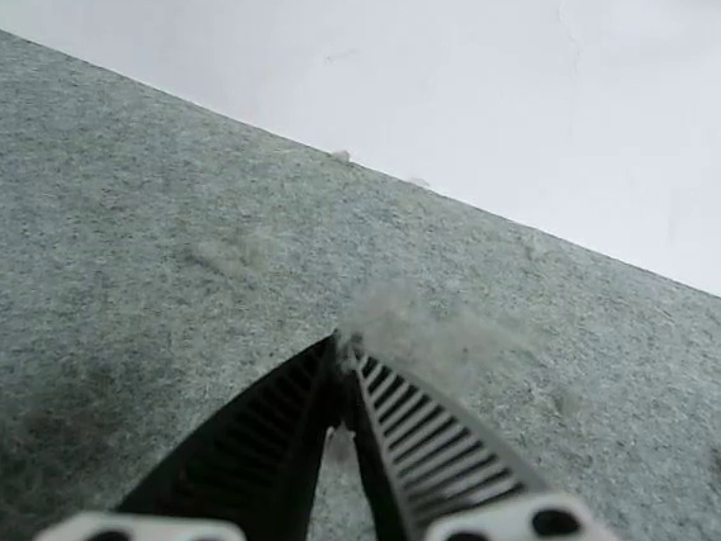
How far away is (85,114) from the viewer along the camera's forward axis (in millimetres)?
362

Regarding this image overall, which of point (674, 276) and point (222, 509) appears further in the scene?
point (674, 276)

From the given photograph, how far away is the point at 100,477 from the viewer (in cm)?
19.0

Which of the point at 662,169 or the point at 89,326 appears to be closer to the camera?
the point at 89,326

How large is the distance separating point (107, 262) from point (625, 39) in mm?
332

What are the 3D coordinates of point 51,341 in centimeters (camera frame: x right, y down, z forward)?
(-12.0, 2.7, 22.5)

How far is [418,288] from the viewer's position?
33.1cm

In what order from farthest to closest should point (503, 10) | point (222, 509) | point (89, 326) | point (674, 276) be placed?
point (674, 276) > point (503, 10) > point (89, 326) > point (222, 509)

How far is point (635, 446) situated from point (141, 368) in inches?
9.33

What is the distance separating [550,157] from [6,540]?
1.240 feet

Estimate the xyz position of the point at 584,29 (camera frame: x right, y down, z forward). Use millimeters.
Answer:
(142, -153, 360)

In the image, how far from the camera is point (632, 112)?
15.17 inches

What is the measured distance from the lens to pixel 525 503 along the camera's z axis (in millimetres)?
75

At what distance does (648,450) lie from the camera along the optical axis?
285mm

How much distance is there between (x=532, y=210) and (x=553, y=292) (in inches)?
3.31

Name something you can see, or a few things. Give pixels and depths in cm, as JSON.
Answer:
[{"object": "white wall", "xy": [541, 91], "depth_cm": 38.6}]

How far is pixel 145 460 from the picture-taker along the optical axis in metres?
0.199

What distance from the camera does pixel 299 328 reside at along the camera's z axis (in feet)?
0.895
